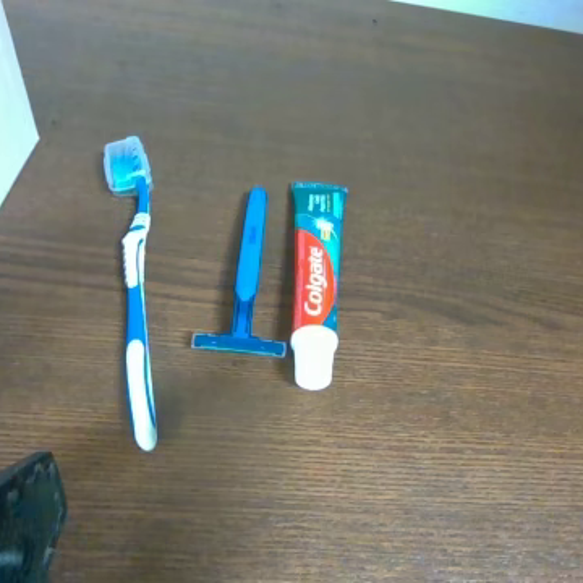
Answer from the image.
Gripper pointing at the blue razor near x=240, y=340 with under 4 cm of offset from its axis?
no
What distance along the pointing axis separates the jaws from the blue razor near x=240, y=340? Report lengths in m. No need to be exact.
about 0.15 m
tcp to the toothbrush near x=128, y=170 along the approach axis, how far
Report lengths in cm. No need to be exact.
about 23 cm
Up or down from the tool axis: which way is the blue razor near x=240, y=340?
down
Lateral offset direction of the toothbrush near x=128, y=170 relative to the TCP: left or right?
left
